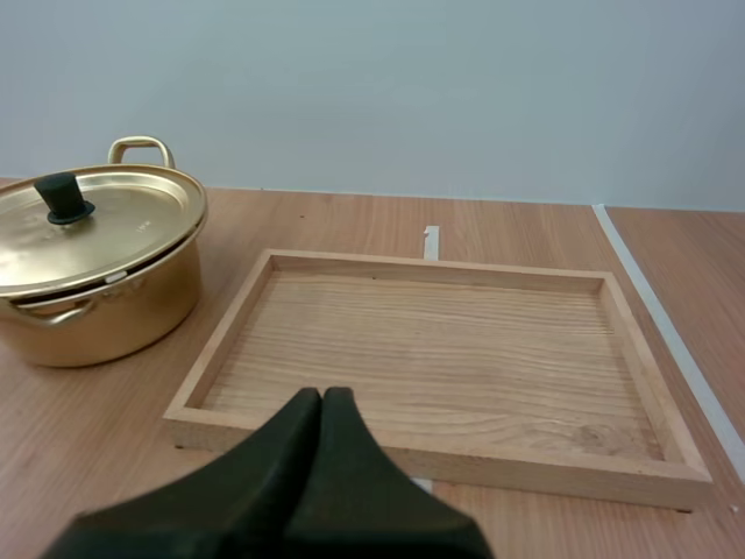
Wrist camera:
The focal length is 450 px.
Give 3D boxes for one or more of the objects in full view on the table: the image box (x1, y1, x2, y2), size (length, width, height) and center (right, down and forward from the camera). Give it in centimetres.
- wooden tray: [165, 250, 711, 509]; [25.6, 15.9, 2.4]; [3.2, 4.4, 27.8] cm

